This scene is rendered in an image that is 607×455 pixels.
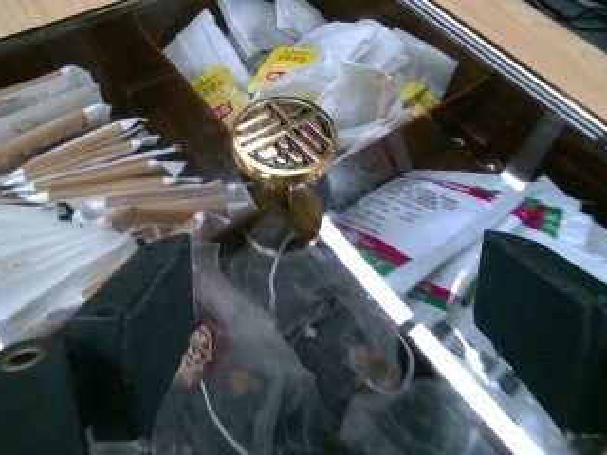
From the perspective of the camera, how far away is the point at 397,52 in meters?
0.203

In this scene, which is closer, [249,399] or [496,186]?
[249,399]

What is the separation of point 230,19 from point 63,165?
4.31 inches

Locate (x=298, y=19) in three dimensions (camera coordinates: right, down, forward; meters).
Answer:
(-0.003, -0.115, 0.226)

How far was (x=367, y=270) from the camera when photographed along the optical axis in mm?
138

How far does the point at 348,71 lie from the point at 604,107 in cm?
19.9

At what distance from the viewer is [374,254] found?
15.6 cm

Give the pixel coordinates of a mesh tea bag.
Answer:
[279,361]

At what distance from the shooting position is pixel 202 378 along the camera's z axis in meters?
0.113

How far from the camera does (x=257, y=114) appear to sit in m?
0.129

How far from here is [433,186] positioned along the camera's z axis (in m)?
0.187

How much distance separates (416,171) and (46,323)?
6.84 inches

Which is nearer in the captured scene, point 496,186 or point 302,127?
point 302,127

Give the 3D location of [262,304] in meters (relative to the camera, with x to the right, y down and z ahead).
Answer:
(-0.013, 0.024, 0.127)

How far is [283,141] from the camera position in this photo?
125 millimetres

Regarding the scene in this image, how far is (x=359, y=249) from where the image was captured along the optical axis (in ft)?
0.532

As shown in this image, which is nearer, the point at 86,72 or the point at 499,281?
the point at 499,281

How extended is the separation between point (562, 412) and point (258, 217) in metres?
0.106
